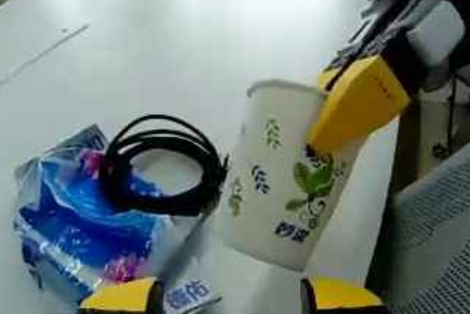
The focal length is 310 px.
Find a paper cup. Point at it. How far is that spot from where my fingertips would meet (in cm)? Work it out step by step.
Where the fingertips would meet: pixel (226, 264), depth ≈ 12.4 cm
Paper cup: pixel (280, 189), depth ≈ 13.3 cm
Ahead = object depth - fingertip depth = 13.3 - 12.4 = 0.9 cm
Right of the fingertips ≈ 2.3 cm
Down from the fingertips ≈ -3.1 cm
Straight-line distance = √(ahead² + right² + down²) = √(0.9² + 2.3² + (-3.1)²) = 4.0 cm
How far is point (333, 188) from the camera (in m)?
0.137
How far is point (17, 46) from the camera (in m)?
0.507
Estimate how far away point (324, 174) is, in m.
0.134
